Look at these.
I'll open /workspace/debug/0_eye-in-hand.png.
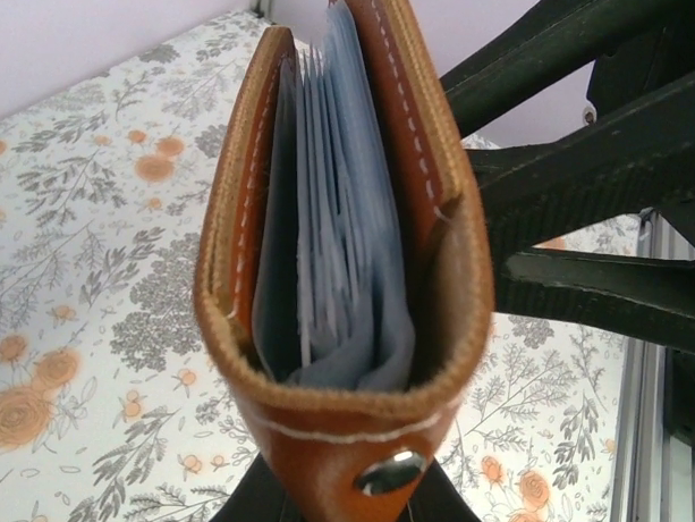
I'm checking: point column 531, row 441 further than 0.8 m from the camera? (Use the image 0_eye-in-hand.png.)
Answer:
no
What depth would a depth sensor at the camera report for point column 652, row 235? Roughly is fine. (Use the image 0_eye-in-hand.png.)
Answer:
0.70 m
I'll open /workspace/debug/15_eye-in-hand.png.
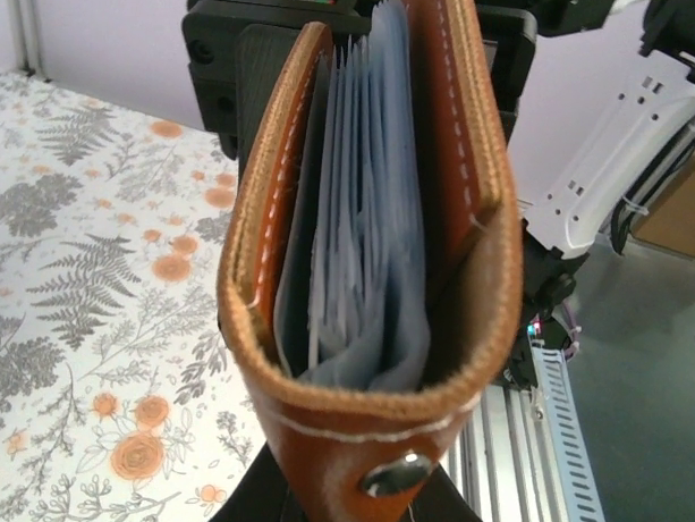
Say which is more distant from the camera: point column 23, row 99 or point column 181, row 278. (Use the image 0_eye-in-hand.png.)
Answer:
point column 23, row 99
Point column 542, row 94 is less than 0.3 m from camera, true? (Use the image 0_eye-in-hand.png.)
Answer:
no
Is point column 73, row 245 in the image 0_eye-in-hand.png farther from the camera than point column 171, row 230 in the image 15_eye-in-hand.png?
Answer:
no
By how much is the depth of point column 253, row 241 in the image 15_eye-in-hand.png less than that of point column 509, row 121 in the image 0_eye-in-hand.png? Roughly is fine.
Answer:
0.70 m
